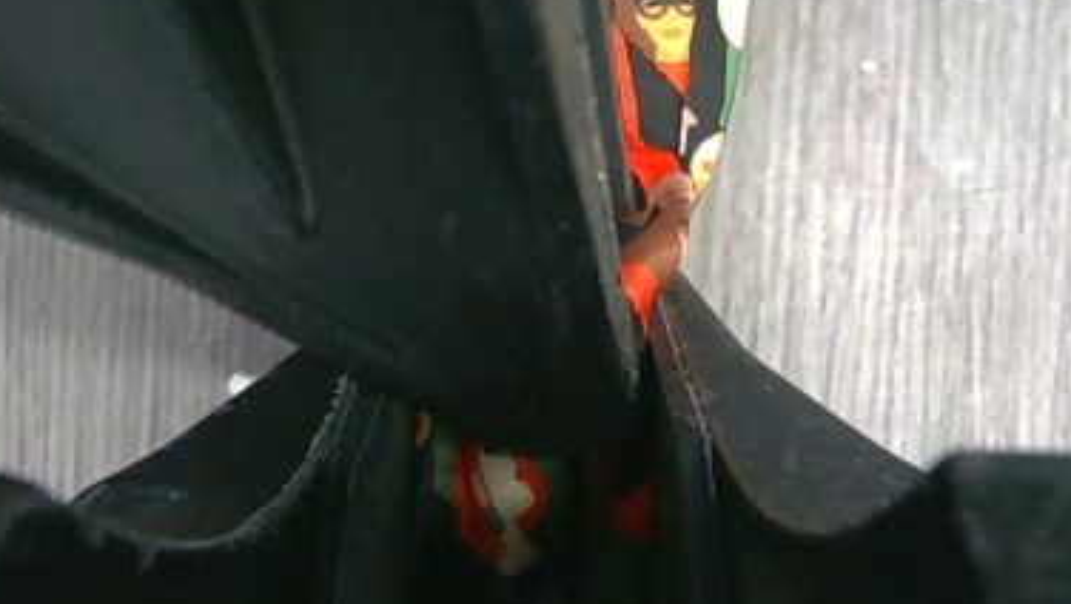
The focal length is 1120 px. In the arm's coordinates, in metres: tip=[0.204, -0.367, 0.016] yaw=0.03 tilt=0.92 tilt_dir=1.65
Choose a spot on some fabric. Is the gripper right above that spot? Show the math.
Fabric: pixel (531, 542)
Where the gripper would land: (530, 285)
Error right in the image ≈ 0.003 m
Error up in the image ≈ -0.023 m
Image right, in the arm's axes = (cos(yaw), sin(yaw)) = (cos(0.03), sin(0.03)) = (1.000, 0.030)
Image up, in the arm's axes = (-sin(yaw), cos(yaw)) = (-0.030, 1.000)
Move = error right × image right + error up × image up = 0.003 × (1.000, 0.030) + (-0.023) × (-0.030, 1.000) = (0.004, -0.023) m
Goal = tip + move = (0.204, -0.367) + (0.004, -0.023) = (0.208, -0.390) m
Length of the move = √(0.004² + (-0.023)²) = 0.023 m
Lined up (within 0.02 m)? 0.023 ≥ 0.02, so no
